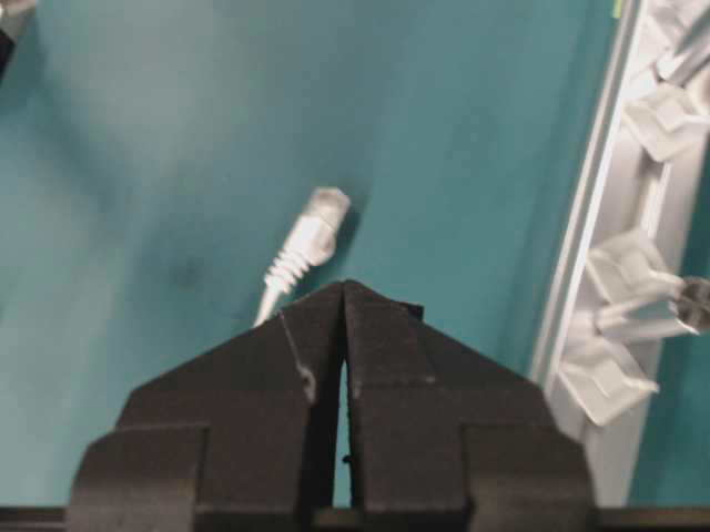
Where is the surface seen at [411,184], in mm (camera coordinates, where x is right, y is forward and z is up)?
(21, 250, 32)

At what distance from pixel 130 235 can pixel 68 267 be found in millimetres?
23

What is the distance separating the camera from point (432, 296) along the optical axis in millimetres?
243

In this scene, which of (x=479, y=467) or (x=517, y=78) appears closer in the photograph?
(x=479, y=467)

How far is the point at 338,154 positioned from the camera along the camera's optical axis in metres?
0.252

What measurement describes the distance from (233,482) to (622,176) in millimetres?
184

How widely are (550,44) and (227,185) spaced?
0.126 m

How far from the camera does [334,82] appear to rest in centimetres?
25.7

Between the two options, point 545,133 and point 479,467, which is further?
point 545,133

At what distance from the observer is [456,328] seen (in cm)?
24.1

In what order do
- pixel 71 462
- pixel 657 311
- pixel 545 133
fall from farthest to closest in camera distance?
pixel 545 133, pixel 71 462, pixel 657 311

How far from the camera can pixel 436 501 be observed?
0.069 m

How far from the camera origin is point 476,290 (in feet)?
0.799

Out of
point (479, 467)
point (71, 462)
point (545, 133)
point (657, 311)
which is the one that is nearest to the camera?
point (479, 467)

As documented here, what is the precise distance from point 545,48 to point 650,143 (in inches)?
2.49

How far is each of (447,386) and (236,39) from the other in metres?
0.205

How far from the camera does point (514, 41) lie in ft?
0.853

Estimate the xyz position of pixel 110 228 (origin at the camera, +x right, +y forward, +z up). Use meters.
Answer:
(-0.082, 0.246, 0.016)

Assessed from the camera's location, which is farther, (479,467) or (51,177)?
(51,177)

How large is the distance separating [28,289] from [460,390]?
0.198 m

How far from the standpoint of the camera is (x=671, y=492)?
23.0 cm

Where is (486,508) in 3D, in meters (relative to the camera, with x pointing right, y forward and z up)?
(0.013, 0.070, -0.022)

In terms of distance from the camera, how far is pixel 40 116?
25.3 cm
